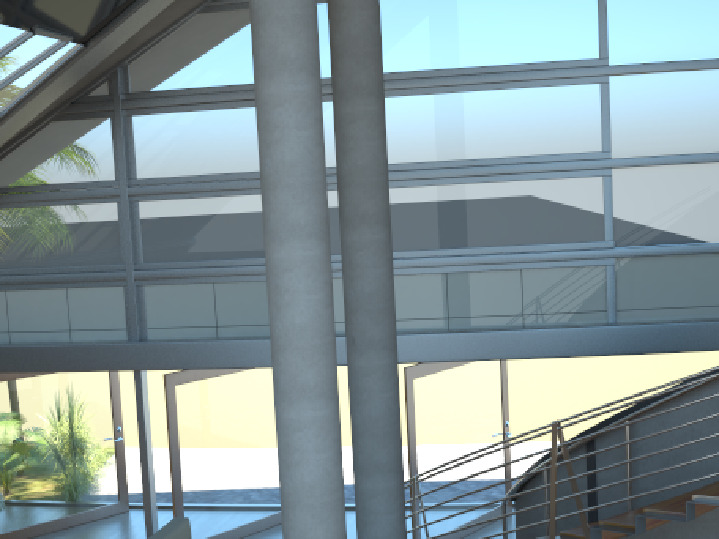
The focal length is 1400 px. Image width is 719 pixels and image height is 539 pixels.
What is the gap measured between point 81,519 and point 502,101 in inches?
275

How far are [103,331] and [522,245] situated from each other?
181 inches

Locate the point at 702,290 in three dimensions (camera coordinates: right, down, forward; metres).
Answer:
(3.40, 0.22, 13.93)

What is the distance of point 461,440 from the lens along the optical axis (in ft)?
48.4

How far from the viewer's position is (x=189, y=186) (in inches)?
574

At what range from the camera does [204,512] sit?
14.7 m

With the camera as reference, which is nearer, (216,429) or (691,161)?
(691,161)

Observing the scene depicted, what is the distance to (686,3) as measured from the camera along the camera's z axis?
13.8 m

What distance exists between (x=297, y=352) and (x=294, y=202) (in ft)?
2.78

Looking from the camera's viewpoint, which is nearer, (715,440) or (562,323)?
(715,440)

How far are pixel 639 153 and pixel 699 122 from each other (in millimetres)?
645

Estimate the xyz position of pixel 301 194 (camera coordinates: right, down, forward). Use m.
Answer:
(-0.32, -0.42, 7.92)

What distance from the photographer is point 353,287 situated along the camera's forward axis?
10272 mm

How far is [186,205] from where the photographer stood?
578 inches

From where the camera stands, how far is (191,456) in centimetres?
1459

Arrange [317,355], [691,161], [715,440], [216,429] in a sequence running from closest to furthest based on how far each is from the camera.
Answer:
1. [317,355]
2. [715,440]
3. [691,161]
4. [216,429]

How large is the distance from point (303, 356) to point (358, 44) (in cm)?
304

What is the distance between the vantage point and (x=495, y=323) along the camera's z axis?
46.4 feet

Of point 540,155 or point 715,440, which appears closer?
point 715,440

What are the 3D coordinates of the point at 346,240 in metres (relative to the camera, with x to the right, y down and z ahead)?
(-0.10, -0.21, 10.29)

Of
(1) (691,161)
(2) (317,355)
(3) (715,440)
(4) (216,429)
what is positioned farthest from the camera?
(4) (216,429)

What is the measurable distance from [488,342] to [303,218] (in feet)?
20.5

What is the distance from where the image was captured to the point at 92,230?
14991 millimetres
